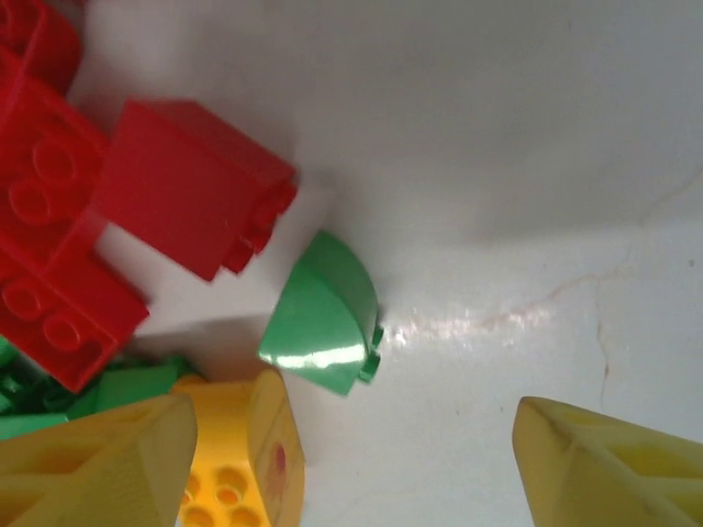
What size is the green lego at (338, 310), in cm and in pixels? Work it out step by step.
Actual size ≈ 4.0 cm
Opposite edges: (308, 379), (360, 261)
Size in the image = √((360 - 308)² + (379 - 261)²) = 129 px
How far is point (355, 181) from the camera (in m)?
0.132
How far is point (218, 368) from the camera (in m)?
0.164
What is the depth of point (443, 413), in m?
0.157
